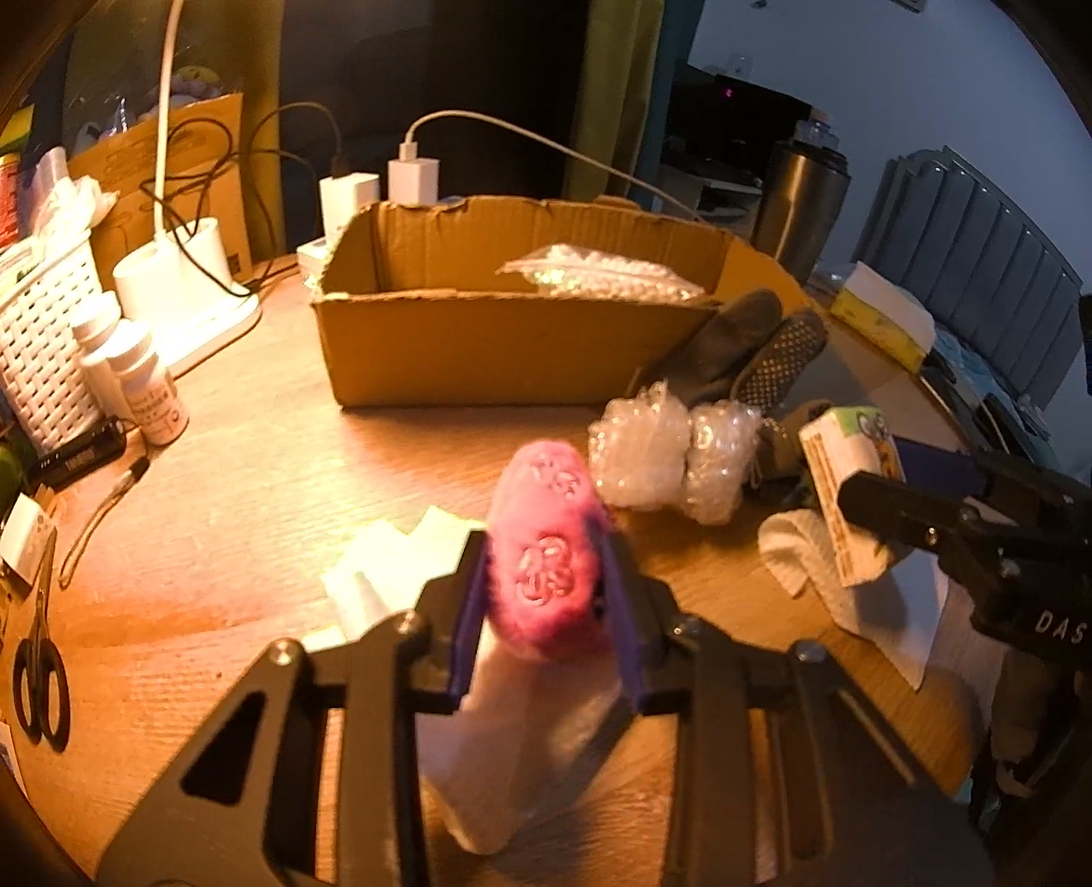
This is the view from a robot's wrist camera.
Along the image's vertical axis, the open cardboard box at column 492, row 355 is displaced from the white cloth at column 390, row 567 in this direction: up.
Relative to the pink plush toy at column 553, row 492, the white cloth at column 390, row 567 is, in the camera's directions, 5.7 centimeters left, 3.0 centimeters down and 1.5 centimeters forward.
